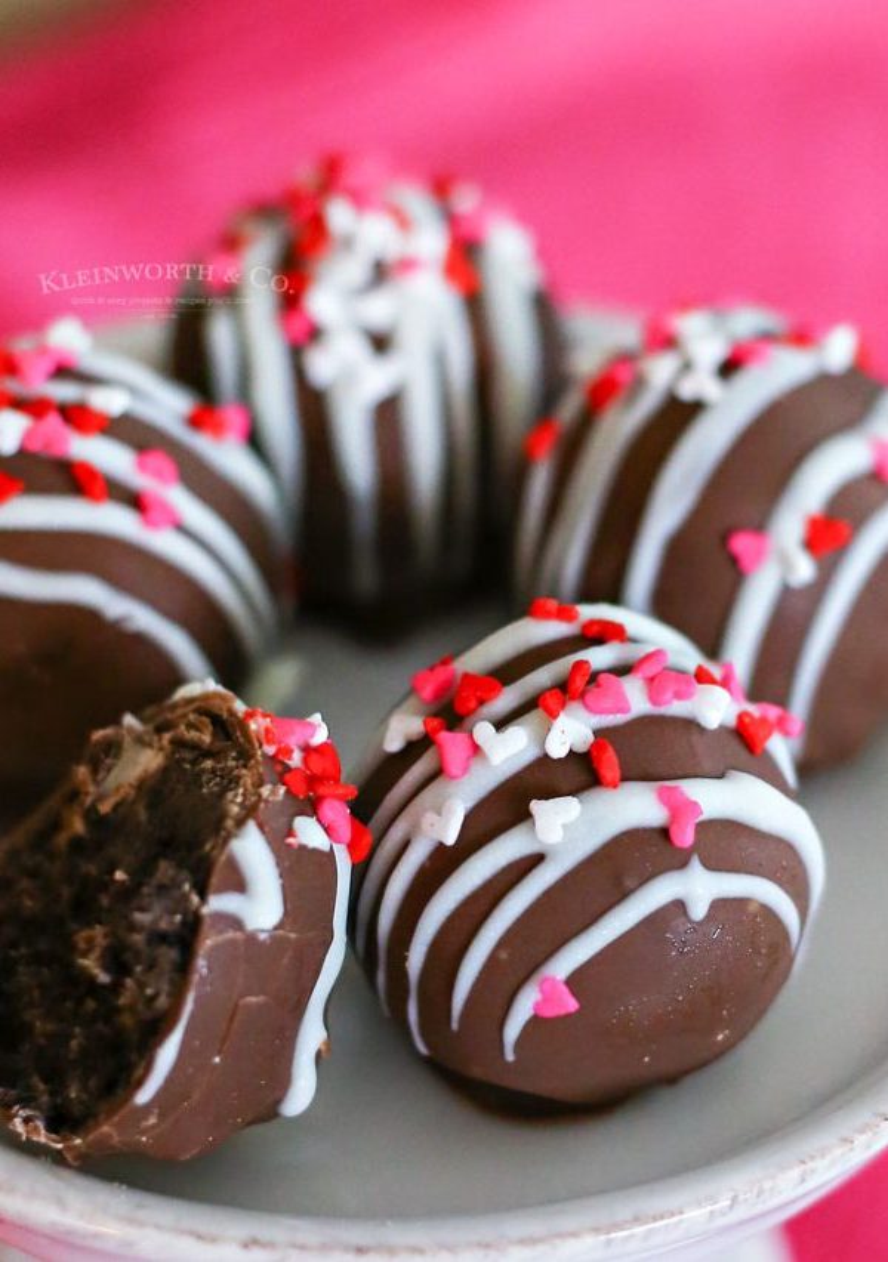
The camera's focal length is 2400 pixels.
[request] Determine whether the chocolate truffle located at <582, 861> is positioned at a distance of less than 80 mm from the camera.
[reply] No.
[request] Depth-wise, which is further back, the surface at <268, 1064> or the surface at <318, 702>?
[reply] The surface at <318, 702>.
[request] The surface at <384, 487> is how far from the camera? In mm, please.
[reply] 239 mm.
